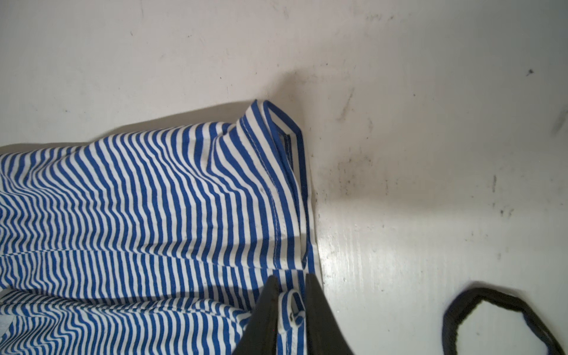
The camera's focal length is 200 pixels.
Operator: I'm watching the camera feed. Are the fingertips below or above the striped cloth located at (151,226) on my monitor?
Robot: The fingertips appear below the striped cloth located at (151,226) in the 2D image.
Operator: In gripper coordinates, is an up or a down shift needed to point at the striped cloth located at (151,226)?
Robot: Go down.
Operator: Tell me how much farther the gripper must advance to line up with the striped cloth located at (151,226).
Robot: I'd say 72mm.
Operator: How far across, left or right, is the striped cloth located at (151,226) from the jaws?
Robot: Estimate: 116mm left.
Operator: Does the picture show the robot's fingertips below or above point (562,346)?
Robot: The robot's fingertips appear above point (562,346) in the picture.
